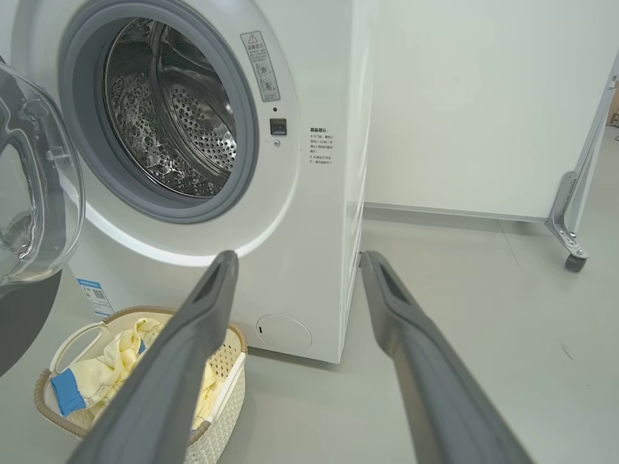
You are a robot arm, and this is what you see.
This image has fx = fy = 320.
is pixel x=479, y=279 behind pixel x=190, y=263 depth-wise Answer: yes
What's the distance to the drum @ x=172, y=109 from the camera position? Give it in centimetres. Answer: 81.5 centimetres
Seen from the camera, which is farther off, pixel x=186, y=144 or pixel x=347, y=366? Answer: pixel x=186, y=144
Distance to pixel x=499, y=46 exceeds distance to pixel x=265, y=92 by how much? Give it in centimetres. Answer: 41.5 centimetres
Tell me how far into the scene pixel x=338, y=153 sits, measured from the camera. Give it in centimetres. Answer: 40.4 centimetres
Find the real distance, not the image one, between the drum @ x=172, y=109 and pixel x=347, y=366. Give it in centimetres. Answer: 75.7 centimetres
